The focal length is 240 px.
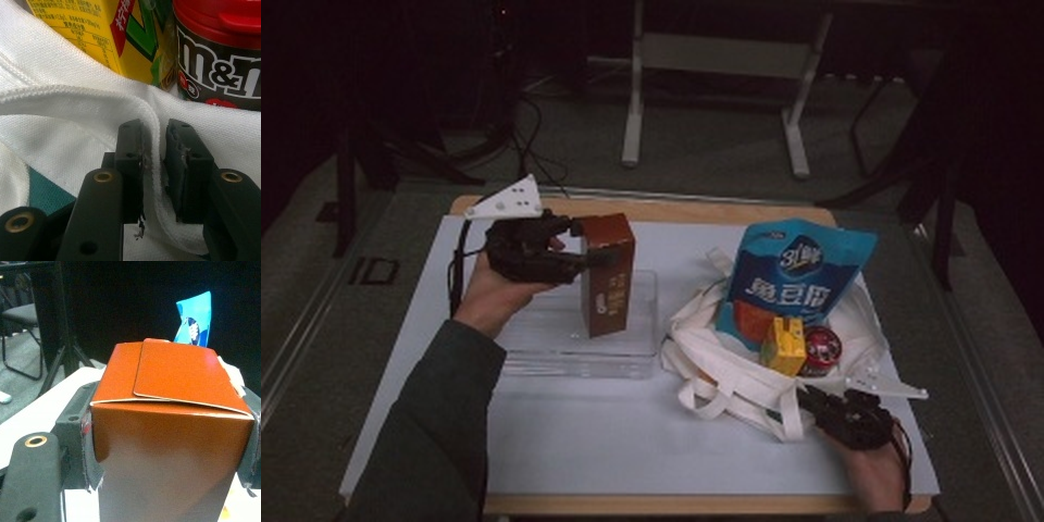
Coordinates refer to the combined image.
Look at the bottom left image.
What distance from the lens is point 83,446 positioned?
0.252 ft

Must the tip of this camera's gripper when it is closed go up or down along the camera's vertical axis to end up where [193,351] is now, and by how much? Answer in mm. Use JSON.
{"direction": "up", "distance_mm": 31}

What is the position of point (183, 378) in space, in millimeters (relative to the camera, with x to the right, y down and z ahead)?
(21, -5, 92)

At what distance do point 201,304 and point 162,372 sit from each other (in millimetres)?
284

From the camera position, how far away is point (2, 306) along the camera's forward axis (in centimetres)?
209.7

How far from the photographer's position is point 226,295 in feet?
3.584

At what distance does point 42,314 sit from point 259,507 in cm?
144.9

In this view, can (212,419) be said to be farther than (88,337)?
No

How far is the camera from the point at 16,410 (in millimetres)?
1471

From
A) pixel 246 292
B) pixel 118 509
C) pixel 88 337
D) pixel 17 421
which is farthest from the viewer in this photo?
pixel 88 337

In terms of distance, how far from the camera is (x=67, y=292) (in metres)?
1.411

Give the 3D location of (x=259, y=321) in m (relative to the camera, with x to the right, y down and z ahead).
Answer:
(0.606, -0.330, 1.082)

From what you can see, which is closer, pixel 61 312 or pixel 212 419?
pixel 212 419

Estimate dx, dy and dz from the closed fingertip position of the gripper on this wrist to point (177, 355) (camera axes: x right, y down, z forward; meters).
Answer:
(0.011, -0.027, 0.012)

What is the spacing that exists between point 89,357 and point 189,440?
5.410 ft

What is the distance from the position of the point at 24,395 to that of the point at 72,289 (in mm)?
754

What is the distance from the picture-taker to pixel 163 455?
83 millimetres

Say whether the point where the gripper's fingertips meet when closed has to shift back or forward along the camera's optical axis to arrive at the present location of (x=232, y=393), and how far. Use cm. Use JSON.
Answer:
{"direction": "back", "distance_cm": 2.8}

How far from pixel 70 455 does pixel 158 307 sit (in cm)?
130.8

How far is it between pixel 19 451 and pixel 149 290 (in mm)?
1325

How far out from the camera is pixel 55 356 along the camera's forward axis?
159.8 centimetres

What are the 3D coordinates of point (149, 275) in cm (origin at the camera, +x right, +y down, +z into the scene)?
(10.0, -60.4, 122.6)

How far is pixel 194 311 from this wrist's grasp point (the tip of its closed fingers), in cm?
25.5

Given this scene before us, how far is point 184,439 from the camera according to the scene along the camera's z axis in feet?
0.262

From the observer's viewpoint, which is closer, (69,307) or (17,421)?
(17,421)

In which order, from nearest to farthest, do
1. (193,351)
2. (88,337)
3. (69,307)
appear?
1. (193,351)
2. (69,307)
3. (88,337)

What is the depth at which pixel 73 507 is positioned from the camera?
0.330 m
